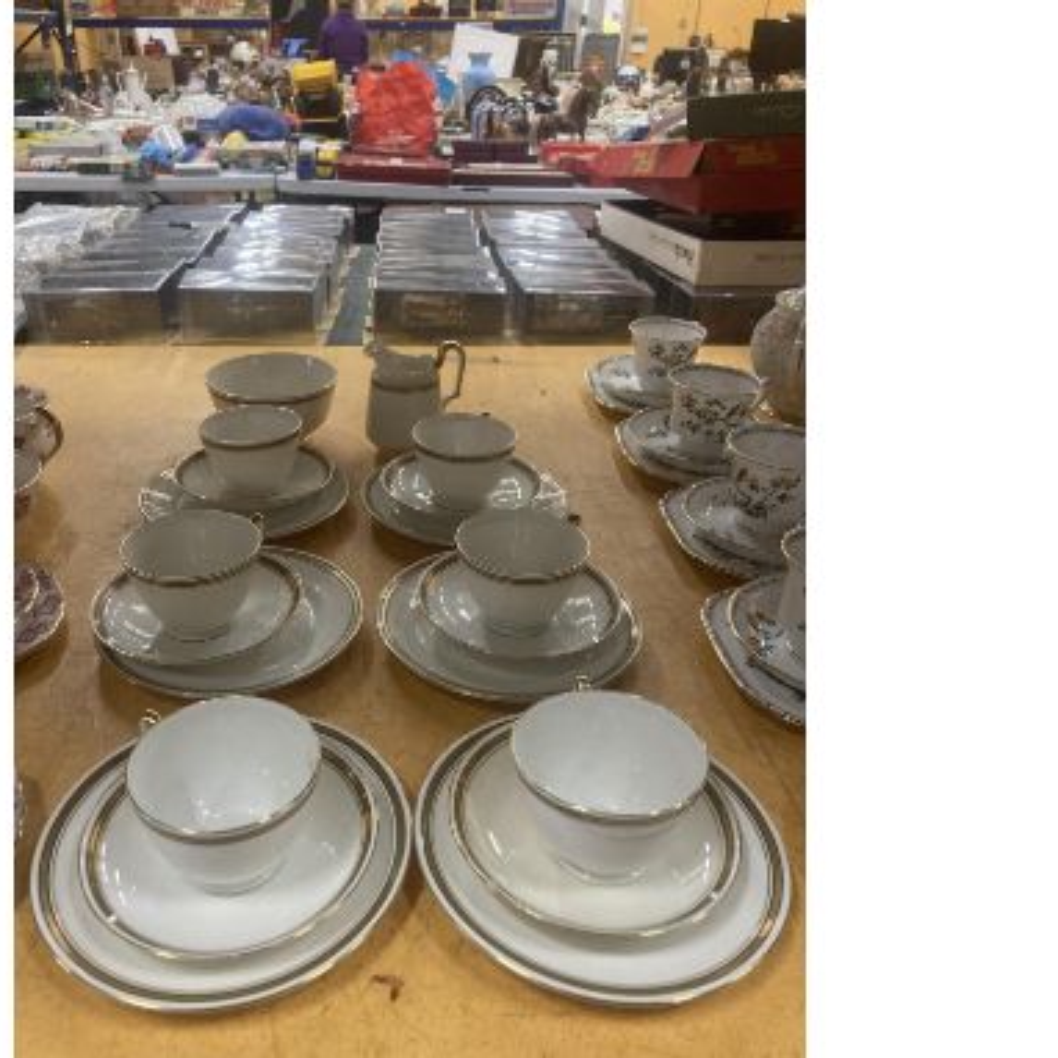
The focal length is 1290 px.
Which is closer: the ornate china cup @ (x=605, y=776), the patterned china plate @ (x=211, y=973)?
patterned china plate
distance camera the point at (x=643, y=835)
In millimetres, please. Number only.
541
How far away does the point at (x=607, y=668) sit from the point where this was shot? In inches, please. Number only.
28.1
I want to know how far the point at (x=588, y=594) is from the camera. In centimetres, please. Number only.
76.9
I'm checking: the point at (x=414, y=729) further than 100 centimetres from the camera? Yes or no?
No.
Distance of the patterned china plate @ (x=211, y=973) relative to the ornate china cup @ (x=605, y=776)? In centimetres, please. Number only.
20.9
